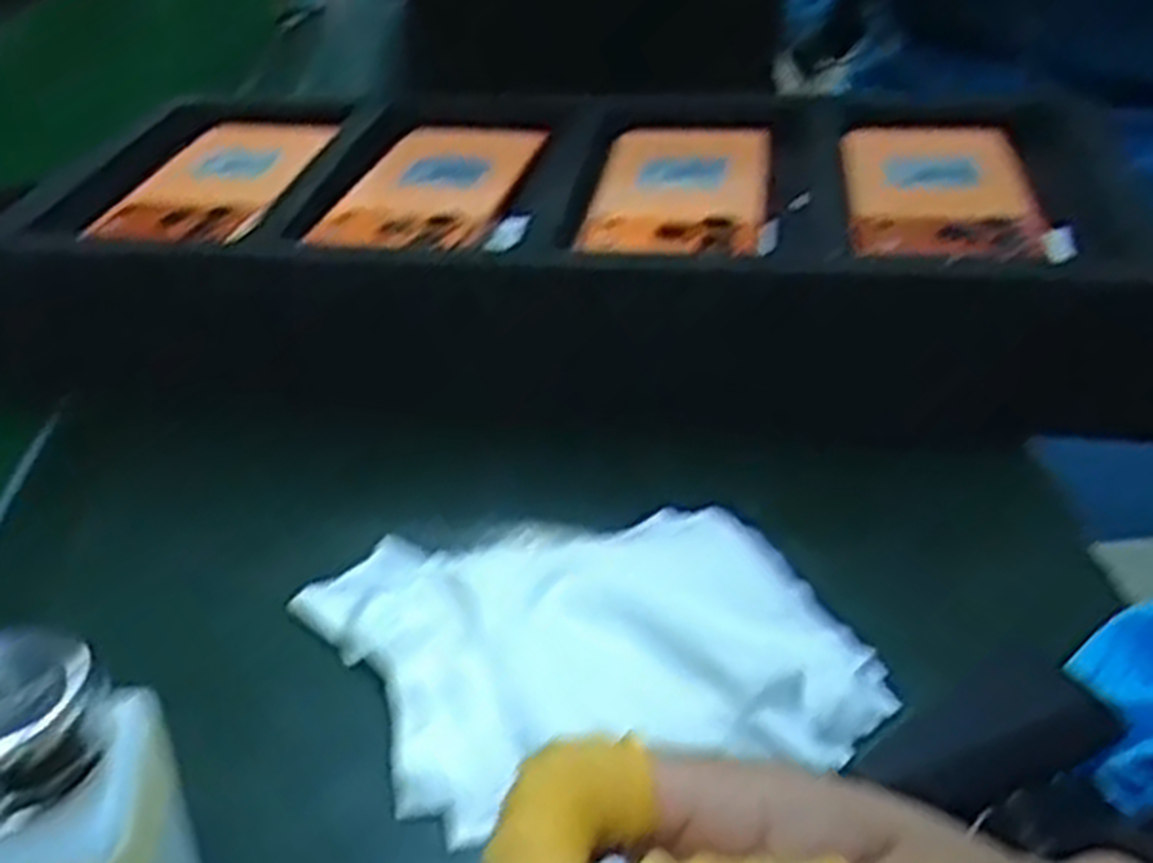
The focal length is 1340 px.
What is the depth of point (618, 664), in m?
0.40
